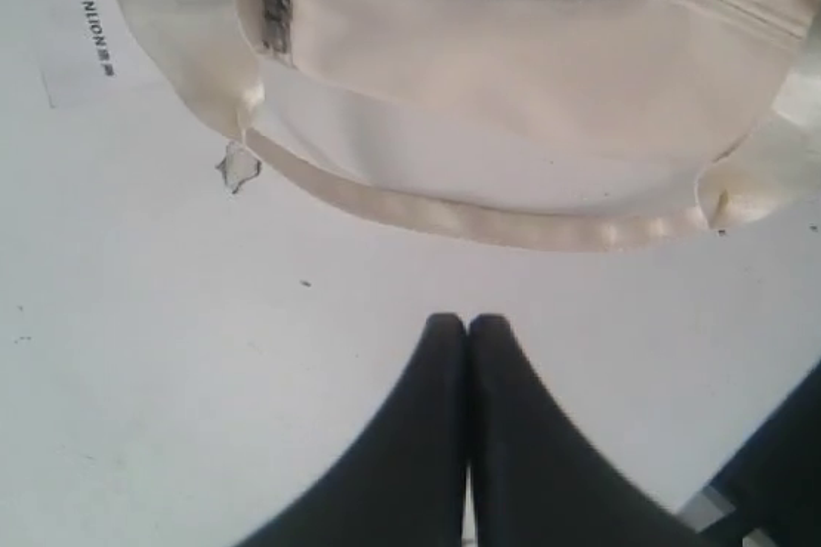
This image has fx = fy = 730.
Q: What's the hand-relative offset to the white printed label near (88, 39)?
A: Left 19.2 cm / up 0.4 cm / forward 27.9 cm.
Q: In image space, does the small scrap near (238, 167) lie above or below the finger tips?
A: Above.
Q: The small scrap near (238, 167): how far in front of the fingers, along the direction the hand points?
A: 24.9 cm.
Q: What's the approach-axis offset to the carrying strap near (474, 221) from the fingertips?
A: 23.2 cm.
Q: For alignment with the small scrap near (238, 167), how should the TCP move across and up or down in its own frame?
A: Left 11.3 cm / down 5.6 cm.
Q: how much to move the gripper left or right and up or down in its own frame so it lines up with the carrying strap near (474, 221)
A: Right 0.7 cm / down 7.8 cm.
